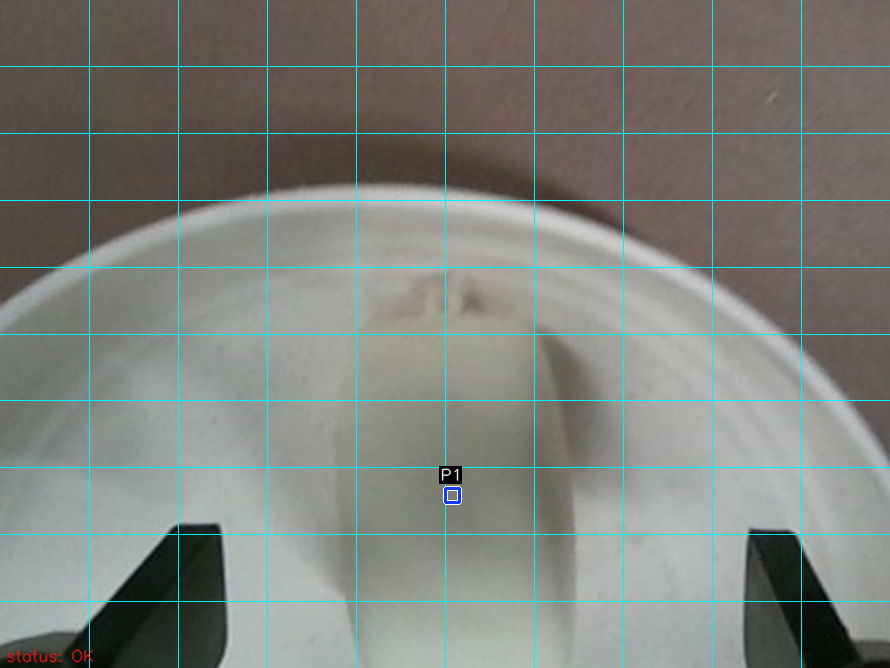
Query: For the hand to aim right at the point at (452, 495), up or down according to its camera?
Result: up
